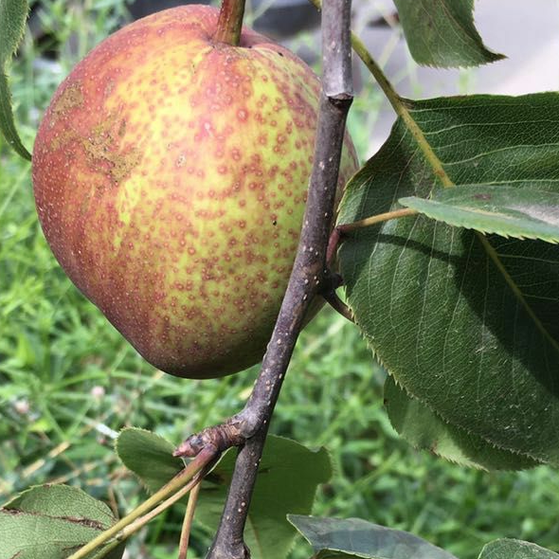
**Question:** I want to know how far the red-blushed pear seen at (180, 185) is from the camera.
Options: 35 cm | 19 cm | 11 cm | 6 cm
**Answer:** 35 cm

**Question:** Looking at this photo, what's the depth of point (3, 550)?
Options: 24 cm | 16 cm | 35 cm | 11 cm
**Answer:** 35 cm

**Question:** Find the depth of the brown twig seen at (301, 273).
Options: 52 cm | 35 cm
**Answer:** 35 cm

